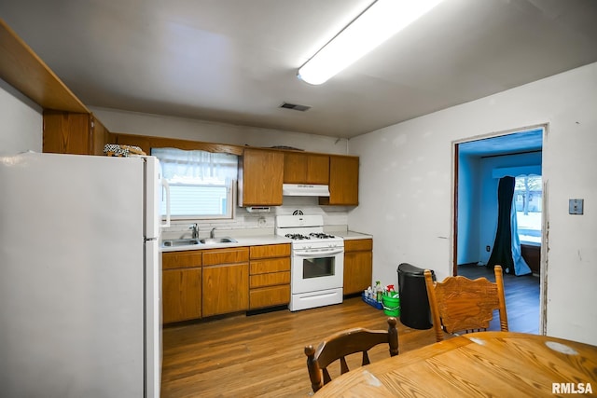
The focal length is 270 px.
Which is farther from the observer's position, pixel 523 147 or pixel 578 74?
pixel 523 147

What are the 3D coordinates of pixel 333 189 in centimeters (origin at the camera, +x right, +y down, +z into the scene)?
(55, -15, 418)

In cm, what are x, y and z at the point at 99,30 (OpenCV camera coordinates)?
(-122, -104, 164)

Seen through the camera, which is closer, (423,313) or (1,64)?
(1,64)

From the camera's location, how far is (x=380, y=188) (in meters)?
3.92

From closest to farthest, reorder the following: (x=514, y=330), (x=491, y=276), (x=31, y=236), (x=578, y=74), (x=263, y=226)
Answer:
(x=31, y=236)
(x=578, y=74)
(x=514, y=330)
(x=263, y=226)
(x=491, y=276)

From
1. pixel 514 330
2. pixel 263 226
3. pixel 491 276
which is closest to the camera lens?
pixel 514 330

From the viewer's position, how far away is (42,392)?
140 centimetres

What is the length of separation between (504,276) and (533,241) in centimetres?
87

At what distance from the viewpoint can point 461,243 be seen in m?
5.52

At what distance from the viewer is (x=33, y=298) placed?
139 cm

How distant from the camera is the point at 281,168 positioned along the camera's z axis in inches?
147

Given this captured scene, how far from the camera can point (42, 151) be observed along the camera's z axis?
2.08m

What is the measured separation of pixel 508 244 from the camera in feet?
17.1

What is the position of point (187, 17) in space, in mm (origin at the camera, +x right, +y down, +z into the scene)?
(-626, -1030, 1512)

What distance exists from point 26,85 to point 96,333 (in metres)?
1.60

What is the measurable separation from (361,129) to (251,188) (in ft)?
6.06

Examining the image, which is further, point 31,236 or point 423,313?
point 423,313

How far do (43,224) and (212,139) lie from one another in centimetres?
248

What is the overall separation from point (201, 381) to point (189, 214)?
2.03 meters

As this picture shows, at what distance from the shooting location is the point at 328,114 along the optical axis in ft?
10.7

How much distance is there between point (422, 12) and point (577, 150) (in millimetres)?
1761

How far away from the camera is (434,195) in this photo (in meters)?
3.11
